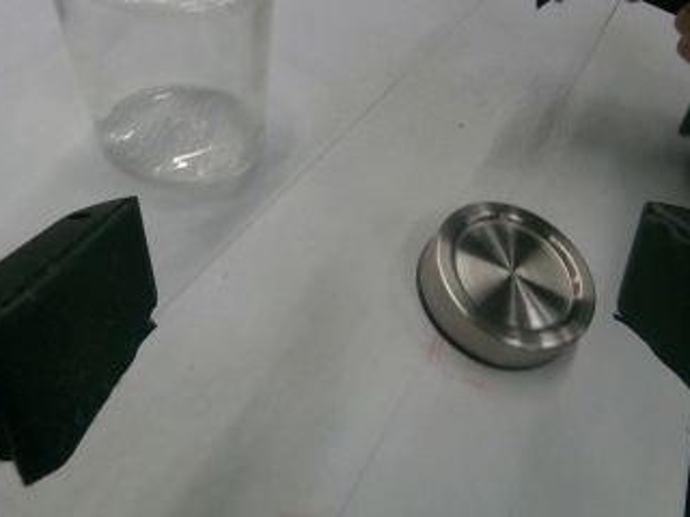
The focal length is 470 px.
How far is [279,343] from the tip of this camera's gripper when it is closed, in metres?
0.083

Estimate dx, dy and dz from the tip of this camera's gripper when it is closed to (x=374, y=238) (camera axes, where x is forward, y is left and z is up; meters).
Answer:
(0.105, -0.005, 0.005)

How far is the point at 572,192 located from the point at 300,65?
0.564ft

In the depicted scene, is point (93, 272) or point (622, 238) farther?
point (622, 238)

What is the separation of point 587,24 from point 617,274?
0.264 meters

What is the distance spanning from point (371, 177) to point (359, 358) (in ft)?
0.317

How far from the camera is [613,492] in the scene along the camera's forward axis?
0.544ft

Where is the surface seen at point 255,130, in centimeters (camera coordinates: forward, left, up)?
(21.6, 4.1, 5.9)

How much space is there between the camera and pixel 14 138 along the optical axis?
0.206m

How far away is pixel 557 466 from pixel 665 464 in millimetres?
47

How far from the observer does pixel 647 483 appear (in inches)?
6.69

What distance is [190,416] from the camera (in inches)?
6.11

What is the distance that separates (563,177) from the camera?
0.863 ft

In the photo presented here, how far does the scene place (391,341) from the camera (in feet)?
0.605

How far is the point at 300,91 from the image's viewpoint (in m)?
0.262

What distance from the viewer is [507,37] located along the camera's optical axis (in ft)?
1.123

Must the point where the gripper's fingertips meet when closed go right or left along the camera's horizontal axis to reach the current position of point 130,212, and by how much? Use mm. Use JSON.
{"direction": "left", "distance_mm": 45}

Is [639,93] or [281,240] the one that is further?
[639,93]

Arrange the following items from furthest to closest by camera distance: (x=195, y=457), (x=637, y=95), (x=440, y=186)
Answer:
(x=637, y=95)
(x=440, y=186)
(x=195, y=457)

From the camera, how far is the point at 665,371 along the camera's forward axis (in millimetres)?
201

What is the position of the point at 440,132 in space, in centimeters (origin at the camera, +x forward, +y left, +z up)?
(26.5, -5.5, 7.2)

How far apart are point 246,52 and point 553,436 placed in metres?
0.187

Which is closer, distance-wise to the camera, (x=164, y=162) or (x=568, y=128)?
(x=164, y=162)

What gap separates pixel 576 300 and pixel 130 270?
0.174 m

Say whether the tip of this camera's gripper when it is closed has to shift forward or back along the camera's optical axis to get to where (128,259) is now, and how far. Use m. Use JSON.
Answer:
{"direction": "back", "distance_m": 0.028}

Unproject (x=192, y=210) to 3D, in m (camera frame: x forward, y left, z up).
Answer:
(0.203, 0.065, 0.021)

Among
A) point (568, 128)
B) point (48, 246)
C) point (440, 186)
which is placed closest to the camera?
point (48, 246)
